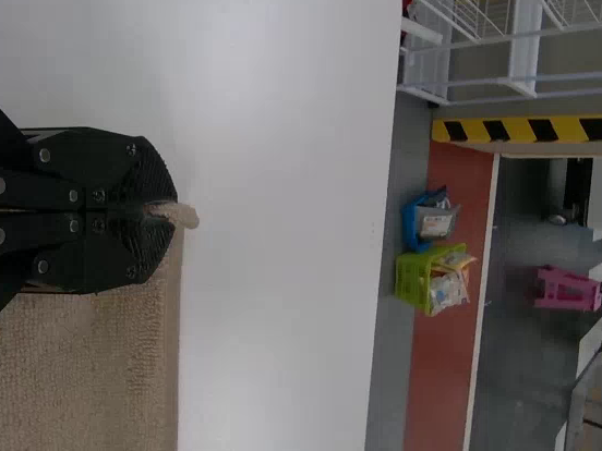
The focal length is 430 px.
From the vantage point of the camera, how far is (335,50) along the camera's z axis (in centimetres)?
30.3

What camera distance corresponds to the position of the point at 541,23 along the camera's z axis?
64.70 inches

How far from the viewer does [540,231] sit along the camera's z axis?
3559mm

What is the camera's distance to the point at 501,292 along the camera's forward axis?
301.5 cm

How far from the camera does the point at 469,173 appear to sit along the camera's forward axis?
7.853 ft

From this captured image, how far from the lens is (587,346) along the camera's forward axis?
588.6cm

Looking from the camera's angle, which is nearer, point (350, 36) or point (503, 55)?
point (350, 36)

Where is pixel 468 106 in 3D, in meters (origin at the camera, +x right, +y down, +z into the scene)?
(0.750, -0.535, 1.867)

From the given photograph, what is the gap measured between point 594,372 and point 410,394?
5557mm

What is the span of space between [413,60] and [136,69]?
1.675 metres

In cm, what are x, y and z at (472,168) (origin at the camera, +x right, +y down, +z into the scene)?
(99.1, -33.1, 242.2)

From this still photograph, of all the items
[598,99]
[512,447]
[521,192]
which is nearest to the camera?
[598,99]

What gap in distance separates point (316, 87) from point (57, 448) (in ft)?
0.827

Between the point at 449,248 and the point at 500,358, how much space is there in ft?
5.843

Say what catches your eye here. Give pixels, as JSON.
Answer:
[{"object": "towel", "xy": [88, 388]}]

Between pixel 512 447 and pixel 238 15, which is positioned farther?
pixel 512 447

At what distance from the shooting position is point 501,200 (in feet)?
9.189

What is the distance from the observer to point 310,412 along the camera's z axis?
335 mm
